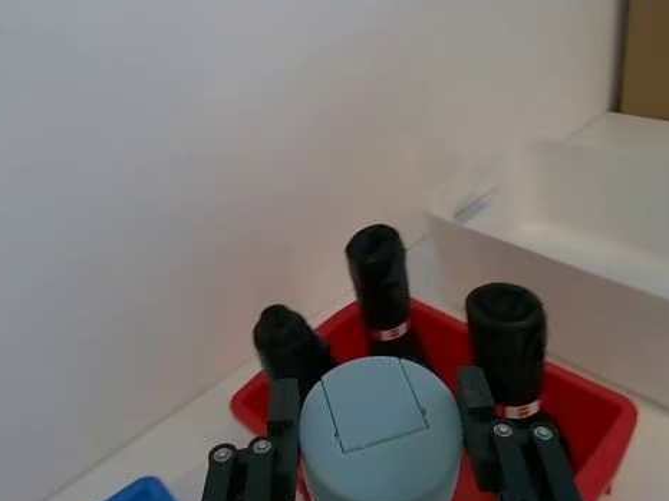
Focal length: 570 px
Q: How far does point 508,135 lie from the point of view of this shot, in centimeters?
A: 76.1 cm
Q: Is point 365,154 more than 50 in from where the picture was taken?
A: no
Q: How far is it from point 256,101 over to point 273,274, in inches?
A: 6.8 in
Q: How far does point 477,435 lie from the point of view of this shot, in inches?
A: 6.5 in
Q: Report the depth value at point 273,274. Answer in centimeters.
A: 56.7 cm
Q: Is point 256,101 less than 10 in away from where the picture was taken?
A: no
